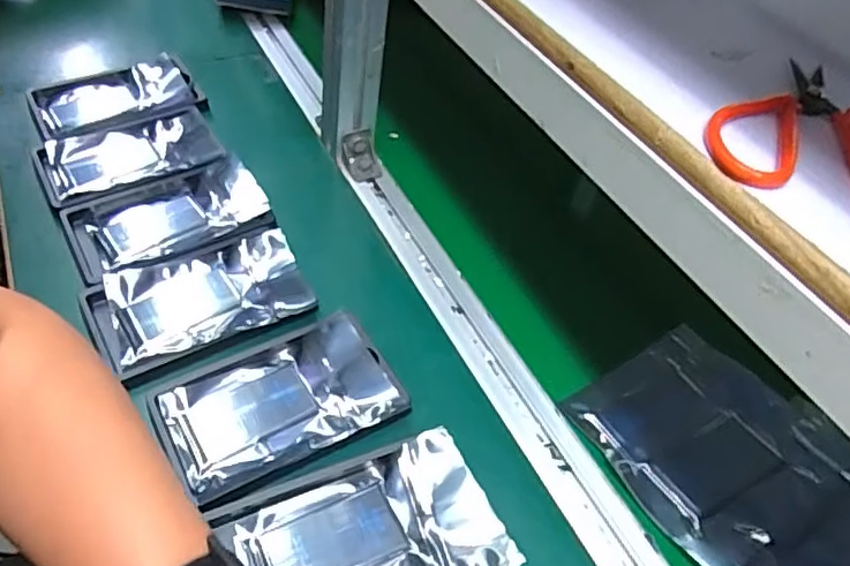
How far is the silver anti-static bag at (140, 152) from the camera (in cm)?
62.4
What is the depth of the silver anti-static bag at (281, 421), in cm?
45.4
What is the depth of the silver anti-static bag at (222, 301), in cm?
51.4
